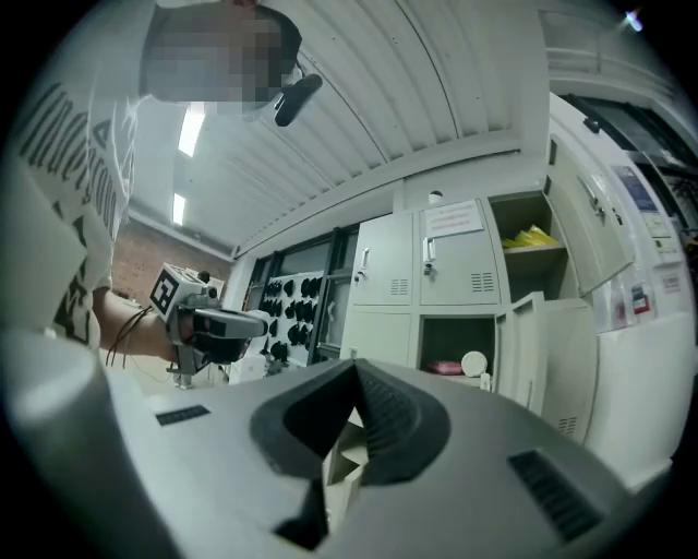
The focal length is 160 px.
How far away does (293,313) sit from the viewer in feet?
7.370

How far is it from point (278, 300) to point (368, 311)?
93.76 inches

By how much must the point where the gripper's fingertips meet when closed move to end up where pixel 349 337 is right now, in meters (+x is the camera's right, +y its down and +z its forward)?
(-0.009, 0.204, 0.571)

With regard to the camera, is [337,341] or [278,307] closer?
[337,341]

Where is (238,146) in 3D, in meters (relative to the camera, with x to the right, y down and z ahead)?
(-1.326, -1.509, 1.365)

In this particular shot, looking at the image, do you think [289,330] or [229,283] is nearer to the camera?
[289,330]

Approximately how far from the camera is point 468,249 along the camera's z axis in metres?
0.513

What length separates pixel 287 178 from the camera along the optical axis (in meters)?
1.843

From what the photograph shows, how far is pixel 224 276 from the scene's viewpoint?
12.798 ft

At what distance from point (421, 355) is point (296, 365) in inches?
74.98

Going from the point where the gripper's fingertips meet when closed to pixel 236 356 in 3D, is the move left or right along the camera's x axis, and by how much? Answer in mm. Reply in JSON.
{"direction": "left", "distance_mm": 181}

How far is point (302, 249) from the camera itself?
2.870 meters

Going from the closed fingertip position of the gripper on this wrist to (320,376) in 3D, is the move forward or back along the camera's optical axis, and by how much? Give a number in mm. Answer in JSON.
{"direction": "back", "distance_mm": 28}

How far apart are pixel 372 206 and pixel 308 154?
922 millimetres

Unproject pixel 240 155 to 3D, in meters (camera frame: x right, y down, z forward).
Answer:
(-1.361, -1.474, 1.482)

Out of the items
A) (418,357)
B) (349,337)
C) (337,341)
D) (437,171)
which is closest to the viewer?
(418,357)

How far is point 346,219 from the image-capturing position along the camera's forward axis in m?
2.066

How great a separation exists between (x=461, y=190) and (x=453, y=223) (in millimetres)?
833

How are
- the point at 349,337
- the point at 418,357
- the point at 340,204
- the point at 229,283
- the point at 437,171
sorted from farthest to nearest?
the point at 229,283
the point at 340,204
the point at 437,171
the point at 349,337
the point at 418,357

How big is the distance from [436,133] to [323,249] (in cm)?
204.3

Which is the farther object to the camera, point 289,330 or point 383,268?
point 289,330

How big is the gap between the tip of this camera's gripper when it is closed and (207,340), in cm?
23.3

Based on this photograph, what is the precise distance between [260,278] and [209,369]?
217.0 cm

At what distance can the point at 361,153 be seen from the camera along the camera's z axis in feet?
4.744

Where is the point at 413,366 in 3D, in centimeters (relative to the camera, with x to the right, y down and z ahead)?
(20.1, 29.4, 48.9)

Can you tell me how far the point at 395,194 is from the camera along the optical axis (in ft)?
4.686

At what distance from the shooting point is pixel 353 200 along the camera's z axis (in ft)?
5.838
